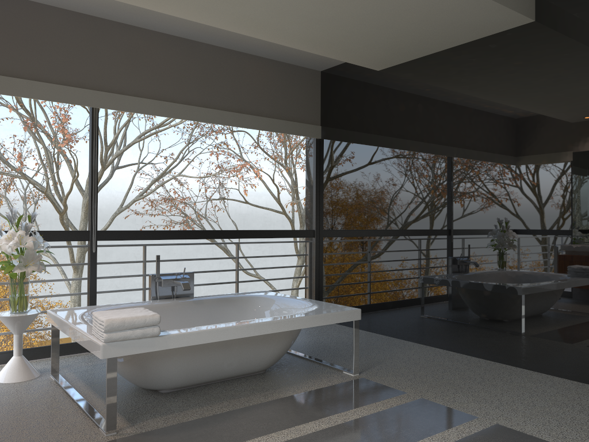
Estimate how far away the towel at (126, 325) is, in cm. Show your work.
Edge pixels: (92, 326), (160, 320)
Physical size ≈ 39.6 cm
Apparent size = √((160 − 92)² + (326 − 320)²) = 68 px
Focal length ≈ 510 px
Distance = focal length × physical size / apparent size = 510 × 39.6 / 68 = 297.0 cm
